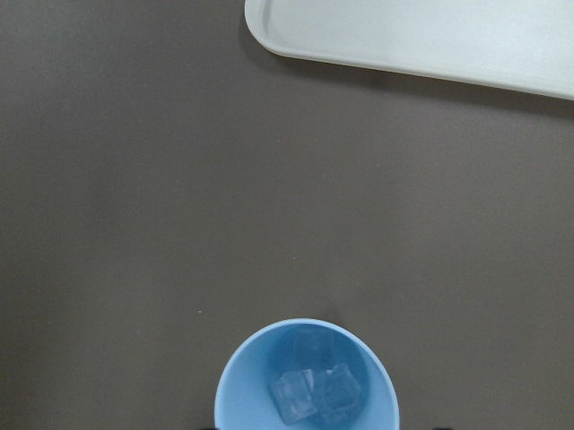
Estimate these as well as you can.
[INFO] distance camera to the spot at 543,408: 23 cm.
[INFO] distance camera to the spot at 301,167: 27 cm.
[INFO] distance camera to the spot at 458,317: 25 cm.
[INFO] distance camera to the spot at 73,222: 29 cm.
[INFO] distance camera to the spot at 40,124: 30 cm.
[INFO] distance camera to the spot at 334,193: 27 cm.
